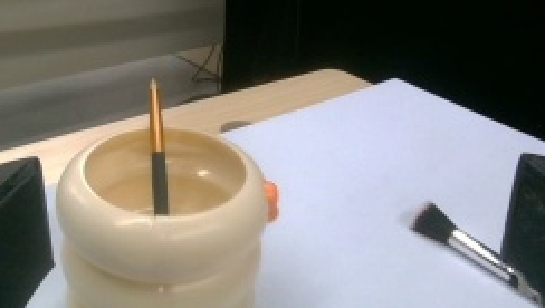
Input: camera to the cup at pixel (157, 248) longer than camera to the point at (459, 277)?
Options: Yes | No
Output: No
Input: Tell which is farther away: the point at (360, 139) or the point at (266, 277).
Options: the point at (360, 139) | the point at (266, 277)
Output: the point at (360, 139)
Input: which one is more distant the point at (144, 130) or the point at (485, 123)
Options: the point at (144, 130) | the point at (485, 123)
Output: the point at (485, 123)
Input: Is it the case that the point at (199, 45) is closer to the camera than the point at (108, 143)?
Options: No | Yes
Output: No
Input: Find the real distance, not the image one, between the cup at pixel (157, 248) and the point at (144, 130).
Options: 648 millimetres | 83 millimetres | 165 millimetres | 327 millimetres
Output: 83 millimetres
